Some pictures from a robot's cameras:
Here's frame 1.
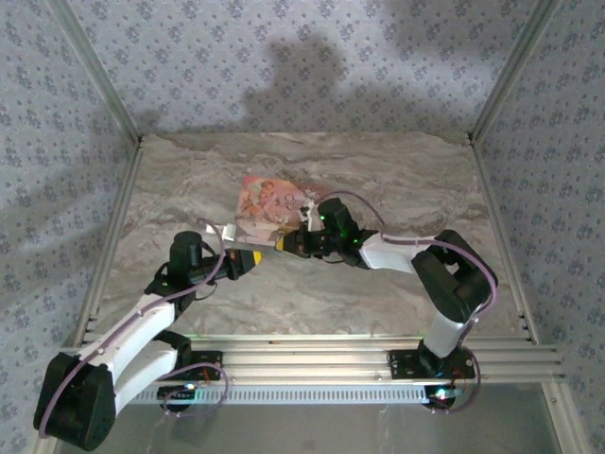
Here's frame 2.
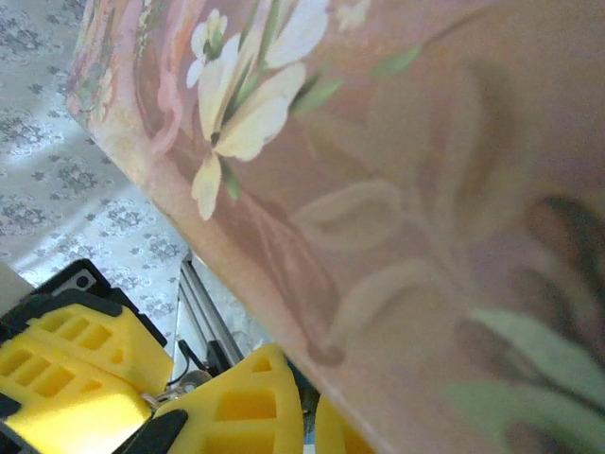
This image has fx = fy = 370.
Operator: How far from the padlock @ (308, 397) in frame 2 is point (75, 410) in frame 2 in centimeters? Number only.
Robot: 8.5
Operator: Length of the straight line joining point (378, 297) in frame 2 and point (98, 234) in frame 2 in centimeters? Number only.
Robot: 61.1
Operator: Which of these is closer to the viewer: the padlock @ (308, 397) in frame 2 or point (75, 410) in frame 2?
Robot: padlock @ (308, 397) in frame 2
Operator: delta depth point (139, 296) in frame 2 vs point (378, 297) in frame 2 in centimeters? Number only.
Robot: 57.9
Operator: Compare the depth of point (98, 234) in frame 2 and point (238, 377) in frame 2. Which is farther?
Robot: point (98, 234) in frame 2
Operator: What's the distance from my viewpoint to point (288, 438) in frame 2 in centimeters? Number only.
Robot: 5.7
